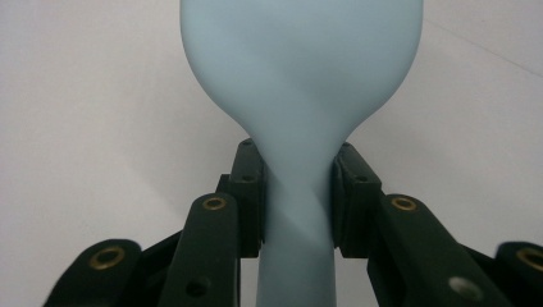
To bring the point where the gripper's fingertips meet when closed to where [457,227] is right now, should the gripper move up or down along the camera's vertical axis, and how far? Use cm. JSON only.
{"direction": "down", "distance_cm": 3.5}

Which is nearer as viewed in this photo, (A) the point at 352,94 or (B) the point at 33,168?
(A) the point at 352,94

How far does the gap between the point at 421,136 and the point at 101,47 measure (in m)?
0.243

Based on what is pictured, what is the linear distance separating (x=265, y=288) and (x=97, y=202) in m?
0.145

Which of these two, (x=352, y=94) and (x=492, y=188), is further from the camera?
(x=492, y=188)

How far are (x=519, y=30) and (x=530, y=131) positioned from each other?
80 millimetres

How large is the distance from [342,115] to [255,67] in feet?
0.086

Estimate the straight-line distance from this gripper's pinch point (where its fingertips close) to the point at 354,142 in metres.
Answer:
0.079

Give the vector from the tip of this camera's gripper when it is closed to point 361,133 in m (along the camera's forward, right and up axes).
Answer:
(0.067, 0.050, 0.019)

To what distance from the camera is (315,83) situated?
0.070 m

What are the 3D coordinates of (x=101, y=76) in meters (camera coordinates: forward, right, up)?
(0.208, -0.127, 0.058)

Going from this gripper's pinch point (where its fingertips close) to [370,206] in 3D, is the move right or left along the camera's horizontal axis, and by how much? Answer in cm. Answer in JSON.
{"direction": "right", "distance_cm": 1.7}

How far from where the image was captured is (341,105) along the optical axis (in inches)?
2.87

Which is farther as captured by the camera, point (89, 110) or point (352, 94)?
point (89, 110)

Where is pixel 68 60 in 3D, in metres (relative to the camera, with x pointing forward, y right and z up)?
(0.215, -0.157, 0.072)

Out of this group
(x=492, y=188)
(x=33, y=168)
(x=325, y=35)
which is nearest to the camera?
(x=325, y=35)

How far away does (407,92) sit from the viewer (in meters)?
0.187

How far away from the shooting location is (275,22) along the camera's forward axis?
0.064 metres

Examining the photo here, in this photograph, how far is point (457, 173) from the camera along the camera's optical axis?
0.546 ft

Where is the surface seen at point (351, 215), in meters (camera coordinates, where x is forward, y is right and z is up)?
(0.071, 0.021, -0.016)

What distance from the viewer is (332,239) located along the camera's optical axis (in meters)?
0.082

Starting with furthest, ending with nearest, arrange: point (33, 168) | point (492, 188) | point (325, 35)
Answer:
point (33, 168) > point (492, 188) > point (325, 35)

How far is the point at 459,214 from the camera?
0.159 meters

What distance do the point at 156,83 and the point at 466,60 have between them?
0.721 feet

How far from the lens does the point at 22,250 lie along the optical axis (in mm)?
169

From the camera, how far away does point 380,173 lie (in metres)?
0.170
